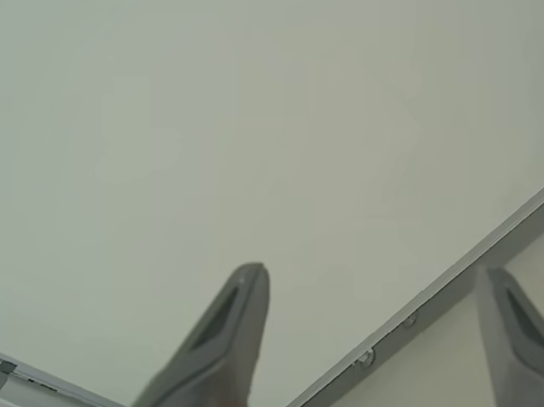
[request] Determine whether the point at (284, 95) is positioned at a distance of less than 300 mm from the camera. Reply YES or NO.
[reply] NO.
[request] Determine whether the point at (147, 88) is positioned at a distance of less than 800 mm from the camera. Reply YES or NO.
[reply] YES.
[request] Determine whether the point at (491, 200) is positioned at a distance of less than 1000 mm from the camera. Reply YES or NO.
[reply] YES.
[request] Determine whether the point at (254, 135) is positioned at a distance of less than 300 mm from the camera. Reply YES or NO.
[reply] NO.
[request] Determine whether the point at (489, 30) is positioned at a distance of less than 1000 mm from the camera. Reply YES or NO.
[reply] YES.
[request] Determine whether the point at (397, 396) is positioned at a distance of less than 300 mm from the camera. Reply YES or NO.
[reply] NO.
